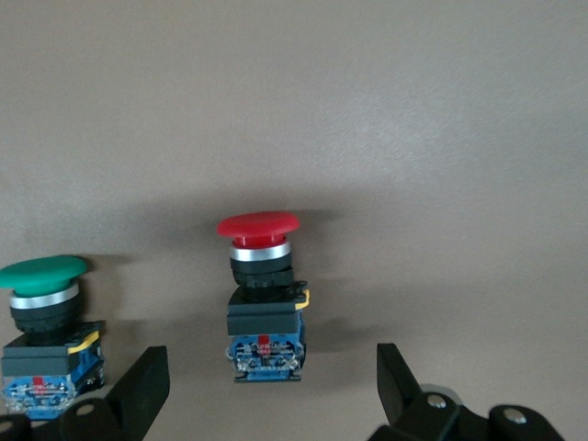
To help someone find the green-capped button at (42, 330), should I tell them to look left of the small red button at (259, 296) in the image? Answer: yes
Passing an item from the spot of the green-capped button at (42, 330) to the spot of the small red button at (259, 296), which image direction does it move: left or right? Answer: right
